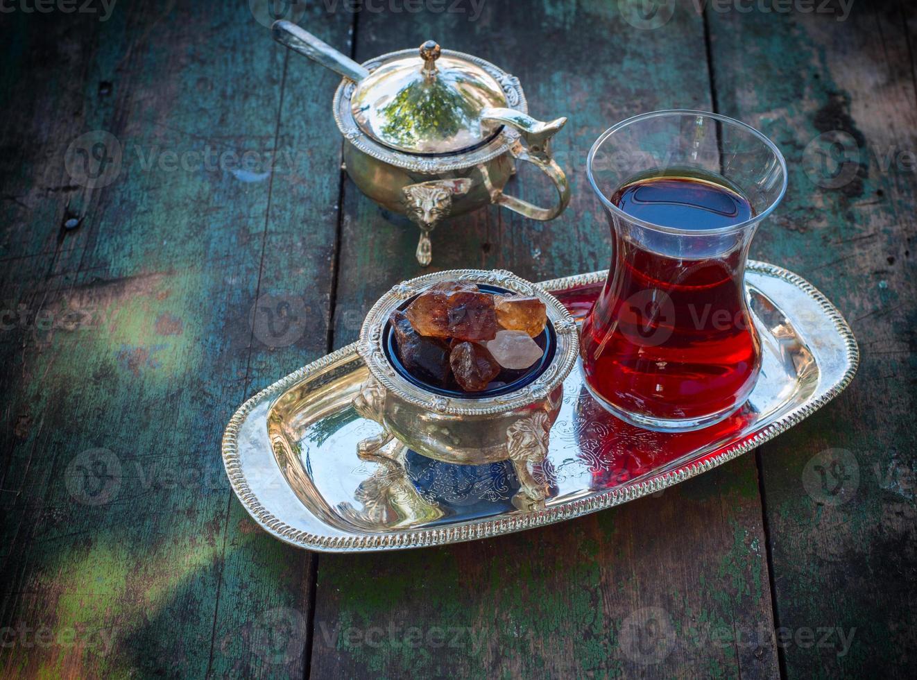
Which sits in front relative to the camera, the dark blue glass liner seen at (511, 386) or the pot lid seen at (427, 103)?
dark blue glass liner
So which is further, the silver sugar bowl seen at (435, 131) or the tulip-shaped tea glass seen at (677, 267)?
silver sugar bowl
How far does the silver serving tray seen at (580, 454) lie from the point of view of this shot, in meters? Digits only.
0.51
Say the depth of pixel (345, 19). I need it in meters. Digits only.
0.70
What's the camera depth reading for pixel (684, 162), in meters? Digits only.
0.52
